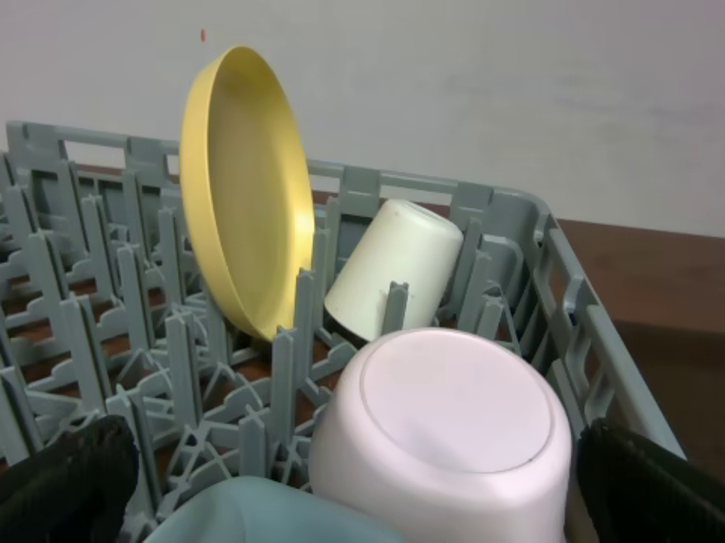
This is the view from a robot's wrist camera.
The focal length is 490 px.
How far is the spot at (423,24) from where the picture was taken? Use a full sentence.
Along the camera's viewing axis, the spot at (423,24) is 52.0cm out.
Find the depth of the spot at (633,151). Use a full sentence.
Seen from the camera, the spot at (633,151) lies at a depth of 57.7cm.
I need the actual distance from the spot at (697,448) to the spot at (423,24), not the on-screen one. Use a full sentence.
The segment joining the spot at (697,448) and the spot at (423,24) has a length of 45.4cm.
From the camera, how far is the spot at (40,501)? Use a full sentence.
The spot at (40,501) has a depth from the camera of 6.6cm.
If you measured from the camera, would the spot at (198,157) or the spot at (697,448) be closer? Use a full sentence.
Of the spot at (198,157) and the spot at (697,448), the shallower in depth is the spot at (198,157).
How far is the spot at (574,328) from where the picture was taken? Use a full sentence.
The camera sees the spot at (574,328) at a depth of 28.4cm.
